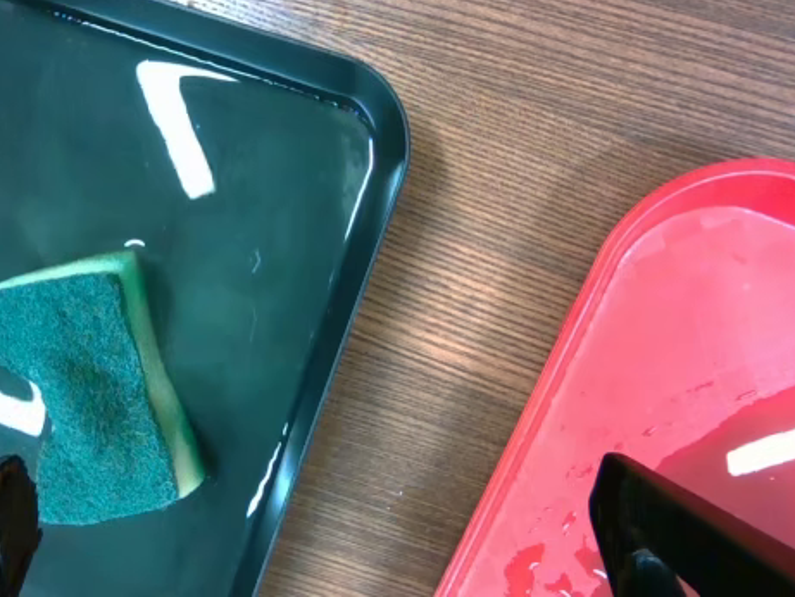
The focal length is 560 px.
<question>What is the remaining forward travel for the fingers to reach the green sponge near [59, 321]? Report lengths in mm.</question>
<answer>90mm</answer>
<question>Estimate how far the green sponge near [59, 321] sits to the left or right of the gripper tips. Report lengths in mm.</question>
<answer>84mm to the left</answer>
